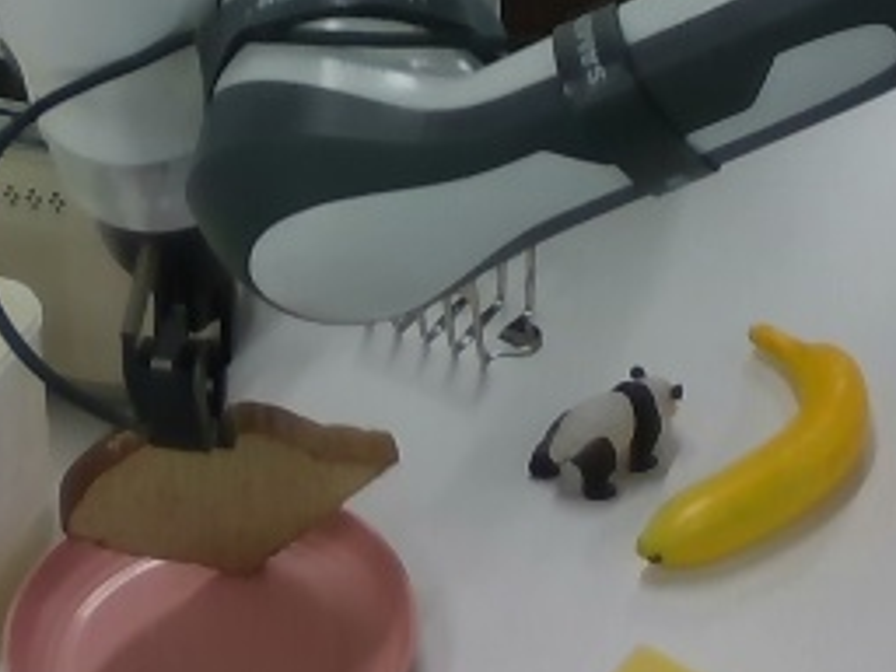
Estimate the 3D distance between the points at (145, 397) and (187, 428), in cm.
3.1
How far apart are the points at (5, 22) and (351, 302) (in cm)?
15.7
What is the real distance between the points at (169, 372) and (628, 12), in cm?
30.4
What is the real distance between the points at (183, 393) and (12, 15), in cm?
21.0
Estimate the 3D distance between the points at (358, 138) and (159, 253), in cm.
21.3
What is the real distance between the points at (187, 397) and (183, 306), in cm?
3.6
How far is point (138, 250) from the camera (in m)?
0.834
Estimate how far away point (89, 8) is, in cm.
69.6
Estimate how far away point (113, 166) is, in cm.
77.0
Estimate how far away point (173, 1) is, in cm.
70.6
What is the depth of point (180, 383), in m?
0.849
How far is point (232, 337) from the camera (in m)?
0.890
